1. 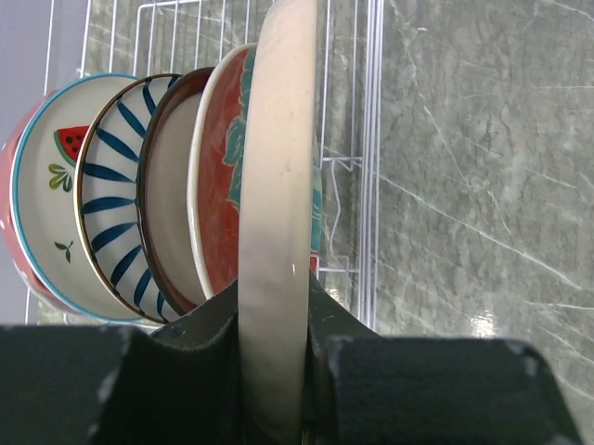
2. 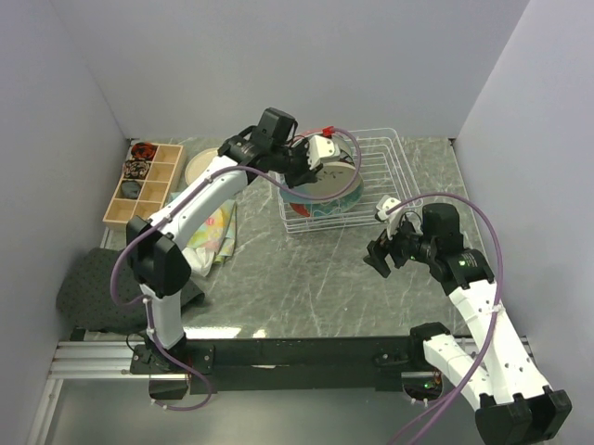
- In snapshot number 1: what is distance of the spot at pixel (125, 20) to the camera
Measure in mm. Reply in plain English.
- It's about 454 mm away.
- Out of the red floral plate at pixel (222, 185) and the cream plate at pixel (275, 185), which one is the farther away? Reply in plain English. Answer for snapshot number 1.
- That's the red floral plate.
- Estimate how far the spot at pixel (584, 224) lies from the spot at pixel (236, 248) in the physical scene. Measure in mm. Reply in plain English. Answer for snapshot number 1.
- That's roughly 320 mm.
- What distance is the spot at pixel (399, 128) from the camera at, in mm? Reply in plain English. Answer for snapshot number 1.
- About 374 mm.
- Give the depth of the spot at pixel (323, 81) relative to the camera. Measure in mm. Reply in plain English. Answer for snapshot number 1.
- It's 395 mm away.
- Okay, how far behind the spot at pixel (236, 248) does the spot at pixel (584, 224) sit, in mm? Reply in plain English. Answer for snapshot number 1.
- It's 93 mm farther away.
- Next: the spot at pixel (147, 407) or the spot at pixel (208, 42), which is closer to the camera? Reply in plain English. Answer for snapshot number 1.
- That would be the spot at pixel (147, 407).
